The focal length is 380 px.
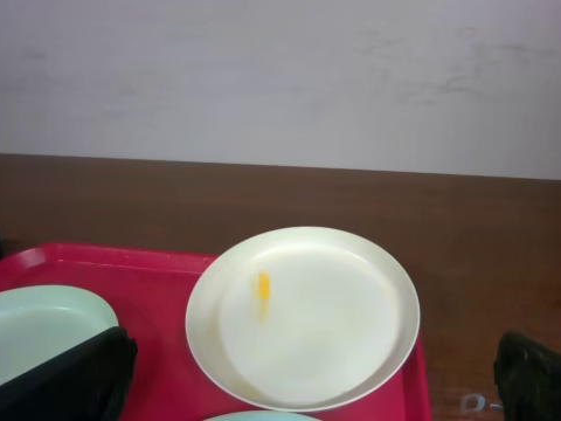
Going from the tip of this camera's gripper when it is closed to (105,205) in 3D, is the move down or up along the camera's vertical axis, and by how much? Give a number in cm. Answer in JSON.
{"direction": "up", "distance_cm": 4.2}

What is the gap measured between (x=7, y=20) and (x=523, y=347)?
0.780 m

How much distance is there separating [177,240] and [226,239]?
5.7 cm

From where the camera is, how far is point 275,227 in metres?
0.470

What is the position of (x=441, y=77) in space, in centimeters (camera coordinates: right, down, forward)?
(22.7, -18.7, 51.5)

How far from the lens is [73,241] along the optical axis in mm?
462

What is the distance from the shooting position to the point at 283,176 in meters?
0.603

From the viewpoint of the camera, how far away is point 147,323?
0.338 m

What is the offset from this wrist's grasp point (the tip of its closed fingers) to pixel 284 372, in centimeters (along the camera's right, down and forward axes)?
(-0.4, 8.5, 18.6)

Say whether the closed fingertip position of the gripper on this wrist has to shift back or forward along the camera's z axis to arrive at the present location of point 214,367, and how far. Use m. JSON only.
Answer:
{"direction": "forward", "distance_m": 0.182}

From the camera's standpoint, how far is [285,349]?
0.977 feet

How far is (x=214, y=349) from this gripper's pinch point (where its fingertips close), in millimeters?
221

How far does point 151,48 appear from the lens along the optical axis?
0.586m

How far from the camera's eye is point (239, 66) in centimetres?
57.0

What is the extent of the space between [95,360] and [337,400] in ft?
0.696

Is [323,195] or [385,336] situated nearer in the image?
[385,336]

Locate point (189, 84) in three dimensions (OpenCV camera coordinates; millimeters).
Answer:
(-139, -195, 601)

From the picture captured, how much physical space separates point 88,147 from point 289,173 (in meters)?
0.368

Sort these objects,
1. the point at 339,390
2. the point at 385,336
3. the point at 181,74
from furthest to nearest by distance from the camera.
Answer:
the point at 181,74 → the point at 385,336 → the point at 339,390

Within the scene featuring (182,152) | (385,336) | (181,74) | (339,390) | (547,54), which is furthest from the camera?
(182,152)

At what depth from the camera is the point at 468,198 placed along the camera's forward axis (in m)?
0.512

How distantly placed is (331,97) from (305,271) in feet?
1.010

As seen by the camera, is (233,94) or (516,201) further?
(233,94)

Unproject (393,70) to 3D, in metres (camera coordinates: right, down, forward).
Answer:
(0.161, -0.198, 0.525)

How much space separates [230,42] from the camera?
556 mm

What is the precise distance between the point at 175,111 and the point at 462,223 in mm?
465

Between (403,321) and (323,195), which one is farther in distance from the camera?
(323,195)
